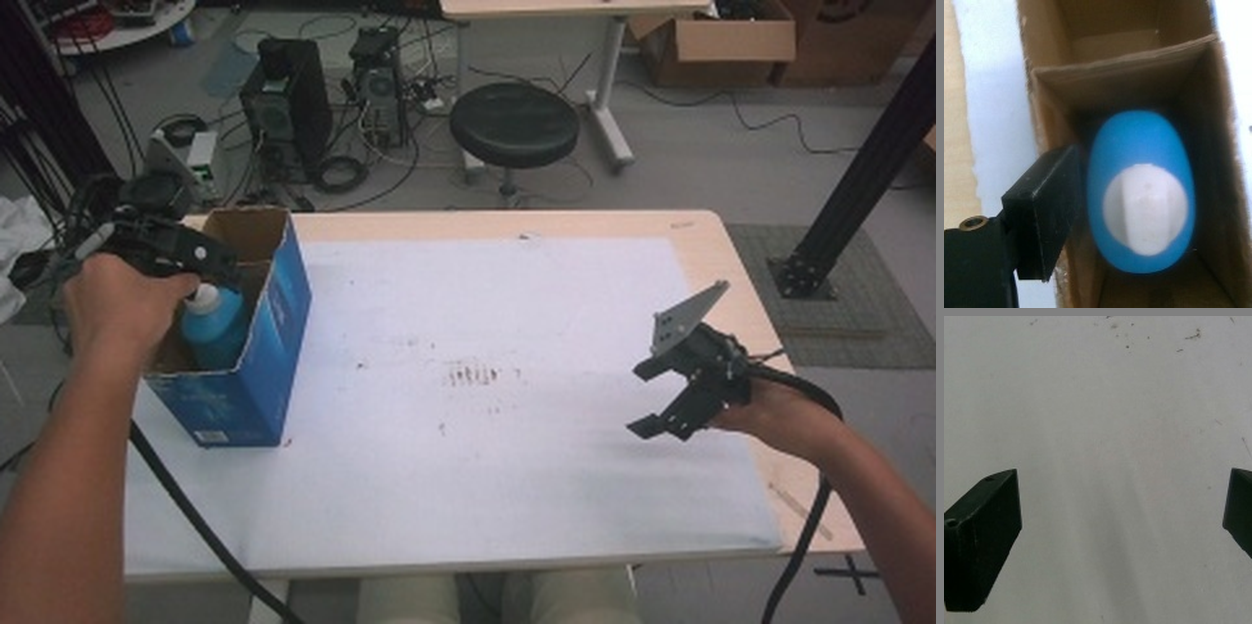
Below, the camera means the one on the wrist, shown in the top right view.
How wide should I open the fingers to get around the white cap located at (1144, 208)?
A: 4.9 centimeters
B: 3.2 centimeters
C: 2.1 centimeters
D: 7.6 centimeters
B: 3.2 centimeters

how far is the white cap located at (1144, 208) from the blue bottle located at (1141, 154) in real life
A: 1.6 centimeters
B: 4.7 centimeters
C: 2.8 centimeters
C: 2.8 centimeters

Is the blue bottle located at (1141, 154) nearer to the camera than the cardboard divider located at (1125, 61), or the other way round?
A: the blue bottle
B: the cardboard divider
A: the blue bottle

